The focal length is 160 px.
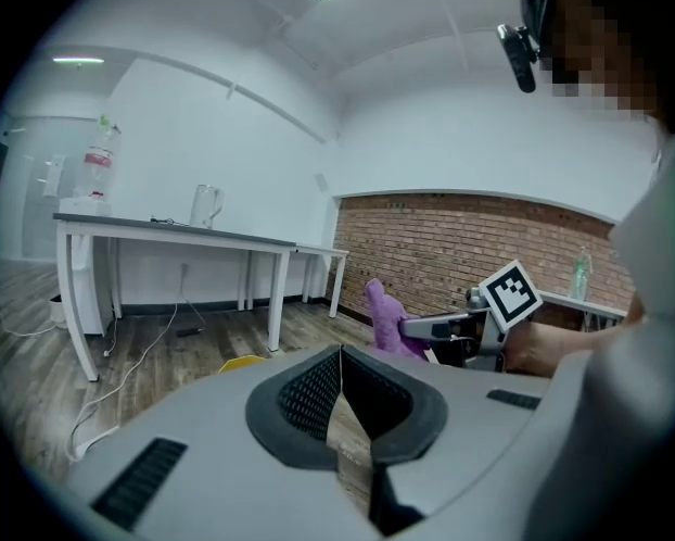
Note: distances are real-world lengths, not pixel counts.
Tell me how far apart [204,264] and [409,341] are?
62.05 inches

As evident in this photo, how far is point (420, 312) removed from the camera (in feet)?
4.636

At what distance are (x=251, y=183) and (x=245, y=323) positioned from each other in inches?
49.75

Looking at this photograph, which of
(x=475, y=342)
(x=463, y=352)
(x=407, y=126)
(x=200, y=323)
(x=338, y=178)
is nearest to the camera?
(x=475, y=342)

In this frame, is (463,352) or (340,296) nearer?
(463,352)

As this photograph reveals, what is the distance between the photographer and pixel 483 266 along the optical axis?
1.085 m

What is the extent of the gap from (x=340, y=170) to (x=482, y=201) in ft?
5.338

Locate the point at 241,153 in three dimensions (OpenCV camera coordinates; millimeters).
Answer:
(-854, -1033, 1142)

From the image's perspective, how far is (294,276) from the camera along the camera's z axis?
194.1 centimetres

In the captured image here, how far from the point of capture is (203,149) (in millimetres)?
900

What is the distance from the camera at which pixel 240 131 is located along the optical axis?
106.3 cm

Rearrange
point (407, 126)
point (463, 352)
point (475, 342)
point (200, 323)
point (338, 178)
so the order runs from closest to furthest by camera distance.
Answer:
1. point (475, 342)
2. point (463, 352)
3. point (200, 323)
4. point (407, 126)
5. point (338, 178)

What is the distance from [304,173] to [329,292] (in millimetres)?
1494

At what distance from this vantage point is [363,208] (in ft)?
6.026

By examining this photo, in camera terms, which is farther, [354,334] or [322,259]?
[322,259]

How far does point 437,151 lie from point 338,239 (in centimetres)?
145.8

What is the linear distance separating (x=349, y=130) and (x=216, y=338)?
8.914 feet

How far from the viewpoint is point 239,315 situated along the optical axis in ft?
4.520

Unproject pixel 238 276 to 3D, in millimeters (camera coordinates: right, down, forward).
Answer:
(-951, 60, 1431)

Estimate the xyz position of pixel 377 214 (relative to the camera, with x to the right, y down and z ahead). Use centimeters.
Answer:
(43.7, -61.8, 172.2)

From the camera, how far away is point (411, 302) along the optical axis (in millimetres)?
1473

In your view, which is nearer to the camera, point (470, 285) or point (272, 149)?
point (470, 285)

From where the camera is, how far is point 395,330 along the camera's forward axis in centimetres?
23.2
